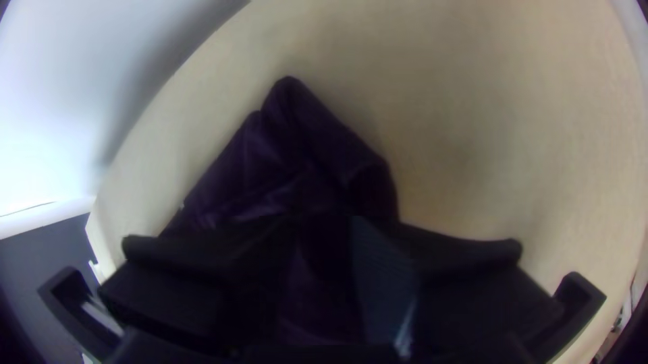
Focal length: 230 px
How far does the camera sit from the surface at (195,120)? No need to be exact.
The surface at (195,120) appears at a camera distance of 16cm.

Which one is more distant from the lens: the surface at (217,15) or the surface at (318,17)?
Given the surface at (217,15) and the surface at (318,17), the farther one from the lens is the surface at (217,15).

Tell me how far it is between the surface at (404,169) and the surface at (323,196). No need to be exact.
Between the surface at (404,169) and the surface at (323,196), the distance is 5cm.

